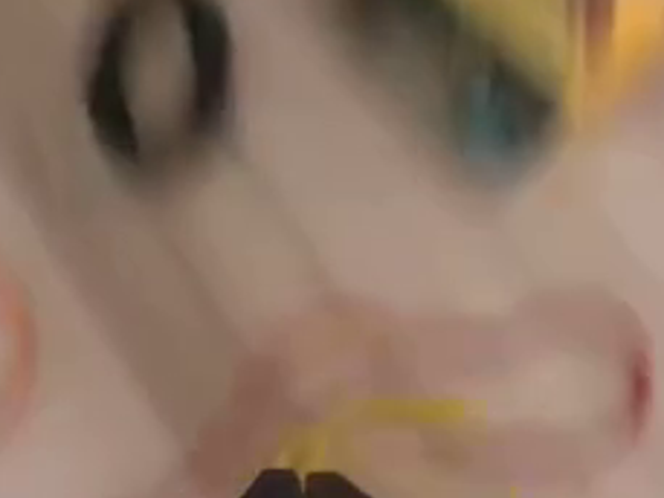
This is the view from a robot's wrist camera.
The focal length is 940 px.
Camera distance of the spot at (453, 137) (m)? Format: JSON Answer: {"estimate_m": 0.239}
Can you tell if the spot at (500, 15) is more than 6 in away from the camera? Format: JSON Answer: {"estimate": true}
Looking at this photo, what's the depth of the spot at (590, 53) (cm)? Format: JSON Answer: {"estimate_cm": 22.1}
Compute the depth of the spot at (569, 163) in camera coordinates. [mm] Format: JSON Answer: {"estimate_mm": 240}
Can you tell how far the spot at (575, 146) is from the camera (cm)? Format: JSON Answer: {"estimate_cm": 24.3}
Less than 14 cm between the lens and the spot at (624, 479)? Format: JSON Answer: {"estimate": false}
